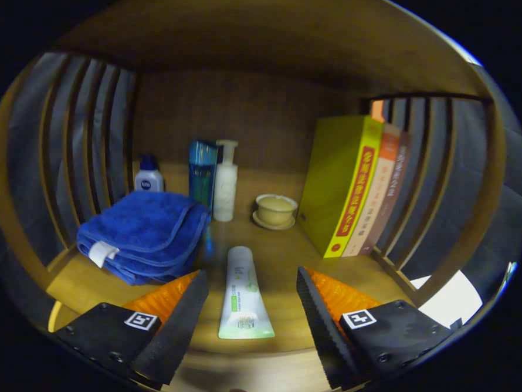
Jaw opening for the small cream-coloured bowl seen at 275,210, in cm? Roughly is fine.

I'd put it at 7 centimeters.

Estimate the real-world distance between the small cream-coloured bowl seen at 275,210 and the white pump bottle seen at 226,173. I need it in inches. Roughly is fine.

I get 5 inches.

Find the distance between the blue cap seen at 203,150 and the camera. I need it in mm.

It's about 336 millimeters away.

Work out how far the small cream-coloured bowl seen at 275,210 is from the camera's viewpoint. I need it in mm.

Approximately 375 millimeters.

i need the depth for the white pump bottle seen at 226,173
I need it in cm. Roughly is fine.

38 centimeters.

